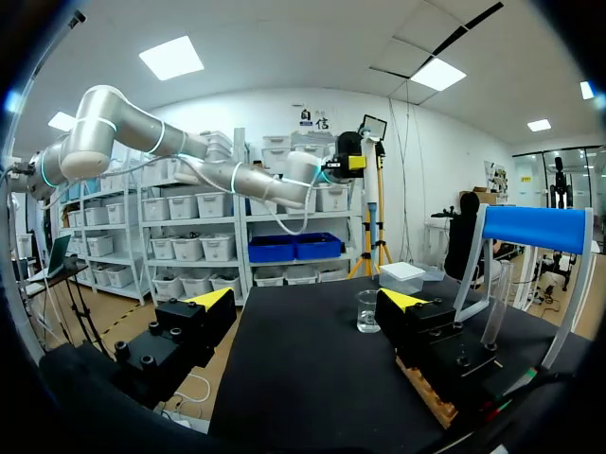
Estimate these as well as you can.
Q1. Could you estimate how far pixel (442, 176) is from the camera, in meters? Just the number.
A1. 2.60

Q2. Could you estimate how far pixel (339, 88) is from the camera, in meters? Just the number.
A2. 2.28

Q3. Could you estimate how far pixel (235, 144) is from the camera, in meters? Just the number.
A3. 1.69

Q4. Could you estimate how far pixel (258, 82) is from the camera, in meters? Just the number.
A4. 2.03

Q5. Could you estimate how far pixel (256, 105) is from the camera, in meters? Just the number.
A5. 2.18

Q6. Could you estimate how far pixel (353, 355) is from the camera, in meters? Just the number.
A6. 0.30

